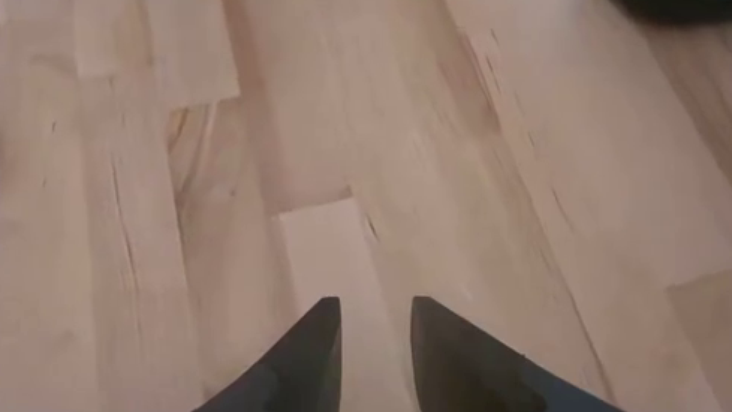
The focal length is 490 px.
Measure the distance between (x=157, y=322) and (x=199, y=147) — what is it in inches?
3.84

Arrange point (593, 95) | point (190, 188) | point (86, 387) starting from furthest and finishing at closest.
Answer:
1. point (593, 95)
2. point (190, 188)
3. point (86, 387)

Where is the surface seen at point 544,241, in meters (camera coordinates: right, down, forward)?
(0.091, 0.019, 0.253)

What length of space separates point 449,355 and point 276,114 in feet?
0.725

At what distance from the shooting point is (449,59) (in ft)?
0.981

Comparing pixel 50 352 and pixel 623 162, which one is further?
pixel 623 162

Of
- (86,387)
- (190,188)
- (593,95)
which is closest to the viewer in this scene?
(86,387)

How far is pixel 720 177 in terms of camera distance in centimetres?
27.4

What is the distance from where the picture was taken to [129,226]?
0.802ft

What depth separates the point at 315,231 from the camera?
0.249 m

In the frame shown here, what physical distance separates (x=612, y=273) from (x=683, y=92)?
0.127 meters

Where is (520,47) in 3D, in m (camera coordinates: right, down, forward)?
(0.093, -0.096, 0.305)

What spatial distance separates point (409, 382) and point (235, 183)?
0.442 feet

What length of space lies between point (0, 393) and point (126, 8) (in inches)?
9.20

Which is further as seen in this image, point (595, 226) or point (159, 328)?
point (595, 226)

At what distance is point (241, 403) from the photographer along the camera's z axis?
0.058m

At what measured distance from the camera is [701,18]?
1.038 feet

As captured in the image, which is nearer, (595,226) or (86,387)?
(86,387)

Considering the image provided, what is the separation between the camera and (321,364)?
7.1 cm

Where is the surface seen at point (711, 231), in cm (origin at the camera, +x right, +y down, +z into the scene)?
(17.9, 1.4, 26.1)

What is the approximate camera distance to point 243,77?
287 millimetres

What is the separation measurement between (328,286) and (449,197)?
8.0cm

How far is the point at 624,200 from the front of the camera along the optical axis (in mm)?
266
